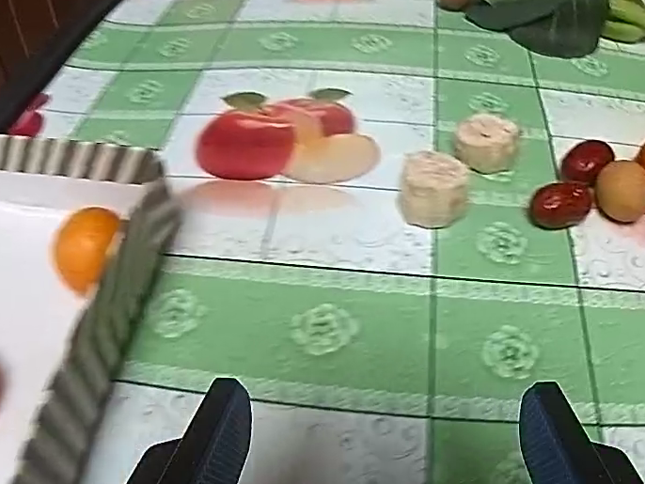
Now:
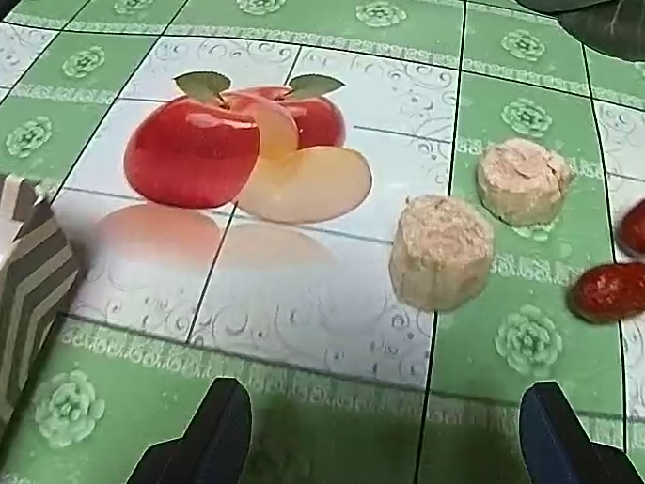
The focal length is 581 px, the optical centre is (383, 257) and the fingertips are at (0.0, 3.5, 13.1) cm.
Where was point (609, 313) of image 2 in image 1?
[558, 218]
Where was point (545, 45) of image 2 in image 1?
[499, 54]
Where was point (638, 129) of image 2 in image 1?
[575, 105]
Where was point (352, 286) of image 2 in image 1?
[374, 217]
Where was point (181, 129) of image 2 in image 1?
[235, 131]
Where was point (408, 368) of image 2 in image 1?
[418, 264]
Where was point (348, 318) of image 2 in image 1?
[373, 236]
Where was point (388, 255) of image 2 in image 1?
[396, 196]
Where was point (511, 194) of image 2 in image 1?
[479, 148]
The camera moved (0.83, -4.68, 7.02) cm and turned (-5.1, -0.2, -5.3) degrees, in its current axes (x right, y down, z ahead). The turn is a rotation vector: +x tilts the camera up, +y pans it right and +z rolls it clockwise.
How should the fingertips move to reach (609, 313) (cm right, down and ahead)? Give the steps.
In image 1: (558, 218)
Lens distortion: significant, but it mostly cancels in the depth
With the camera's turn undone = (558, 218) rotated by (5.1, 0.2, 5.3) degrees = (567, 182)
Disparity in y = 182 - 313 = -131 px
Pixels from centre = 182 - 257 = -75 px
Depth = (focal length · move down - pixels from centre · move ahead) / disparity = (581 · (-4.68) - (-75) · 7.02) / (-131) = (-2719.08 - (-526.5)) / (-131) = -2192.58 / (-131) = 16.7 cm
Right of the camera ≈ 6.9 cm
Down from the camera ≈ 1.7 cm
Offset = (right, down, depth) - fingertips = (6.9, 1.7, 16.7) - (0.0, 3.5, 13.1) = (6.9, -1.8, 3.6) cm
Between the fingers? no
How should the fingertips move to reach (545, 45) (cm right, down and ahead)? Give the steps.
In image 1: (499, 54)
Lens distortion: significant, but it mostly cancels in the depth
With the camera's turn undone = (499, 54) rotated by (5.1, 0.2, 5.3) degrees = (527, 6)
Disparity in y = 6 - 45 = -39 px
Pixels from centre = 6 - 257 = -251 px
Depth = (focal length · move down - pixels from centre · move ahead) / disparity = (581 · (-4.68) - (-251) · 7.02) / (-39) = (-2719.08 - (-1762.02)) / (-39) = -957.06 / (-39) = 24.5 cm
Right of the camera ≈ 7.4 cm
Down from the camera ≈ -9.7 cm
Offset = (right, down, depth) - fingertips = (7.4, -9.7, 24.5) - (0.0, 3.5, 13.1) = (7.4, -13.2, 11.4) cm
Between the fingers? no
